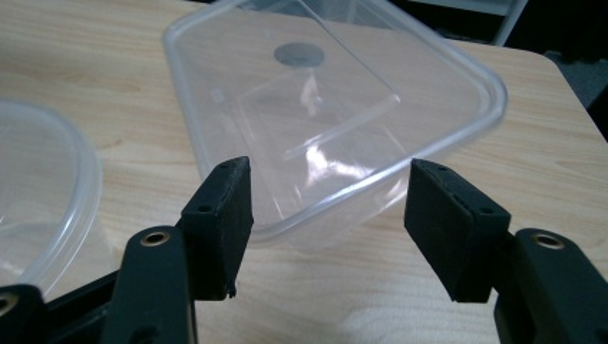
From this vantage point, how far off is the surface at (321, 231)? Tell me briefly.
17.0 cm, roughly.

How far does the surface at (558, 32) lie from the point of view of this shot? Tell me briefly.
About 158.3 cm from the camera.

Give me the depth of the surface at (314, 40). Tell me briefly.
31.4 cm.

What's the distance to the surface at (337, 198) from the camera position? Tell me briefly.
It's about 18.1 cm away.

How far is the surface at (95, 16) from where the picture was taken? Tell me briefly.
It's 32.6 cm away.

